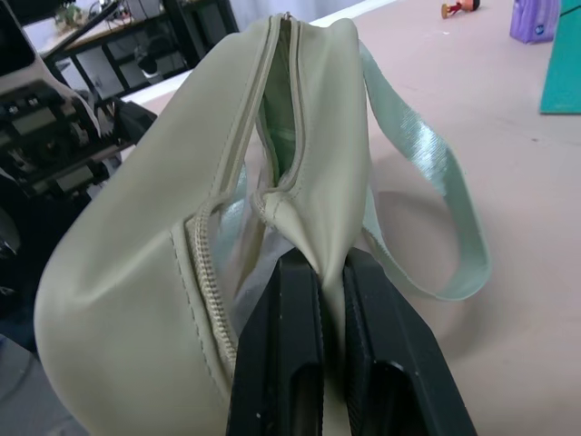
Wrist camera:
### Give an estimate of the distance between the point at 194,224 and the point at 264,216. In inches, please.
0.7 in

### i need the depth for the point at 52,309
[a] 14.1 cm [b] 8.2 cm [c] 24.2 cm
b

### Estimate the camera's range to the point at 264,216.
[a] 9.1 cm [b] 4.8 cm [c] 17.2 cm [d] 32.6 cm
a

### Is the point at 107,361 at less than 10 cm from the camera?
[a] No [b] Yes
b

